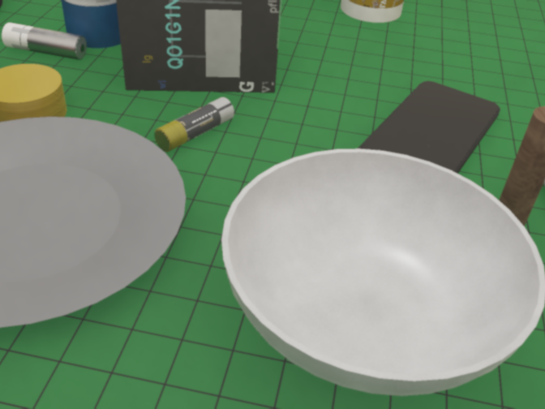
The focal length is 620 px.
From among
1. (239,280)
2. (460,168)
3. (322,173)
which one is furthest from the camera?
(460,168)

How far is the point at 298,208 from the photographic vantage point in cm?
38.0

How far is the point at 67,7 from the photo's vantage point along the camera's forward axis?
55.2cm

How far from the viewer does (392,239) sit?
386 mm

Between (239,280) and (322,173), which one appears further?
(322,173)

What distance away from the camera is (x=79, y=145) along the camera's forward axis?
438mm

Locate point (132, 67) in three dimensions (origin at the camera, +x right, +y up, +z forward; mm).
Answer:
(-113, 111, 504)

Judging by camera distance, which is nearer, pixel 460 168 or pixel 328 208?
pixel 328 208

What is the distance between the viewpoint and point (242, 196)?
342 millimetres

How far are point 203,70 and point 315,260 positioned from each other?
21.4 centimetres

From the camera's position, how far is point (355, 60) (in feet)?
1.913

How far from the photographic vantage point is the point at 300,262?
1.217 feet

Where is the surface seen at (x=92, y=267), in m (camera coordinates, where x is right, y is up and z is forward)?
(-0.103, -0.036, 0.354)

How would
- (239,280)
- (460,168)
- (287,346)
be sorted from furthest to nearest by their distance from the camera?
(460,168) > (239,280) > (287,346)

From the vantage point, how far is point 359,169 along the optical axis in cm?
38.7

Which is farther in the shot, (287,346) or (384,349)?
(384,349)

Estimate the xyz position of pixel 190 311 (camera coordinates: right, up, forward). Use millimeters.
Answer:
(-45, -59, 346)

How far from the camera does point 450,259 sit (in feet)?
1.210

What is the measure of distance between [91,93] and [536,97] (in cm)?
38.5

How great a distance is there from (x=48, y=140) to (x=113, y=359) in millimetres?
190

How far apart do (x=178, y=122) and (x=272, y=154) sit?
0.237 ft

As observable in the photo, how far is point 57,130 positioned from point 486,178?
0.312 metres

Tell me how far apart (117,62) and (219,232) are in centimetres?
23.6
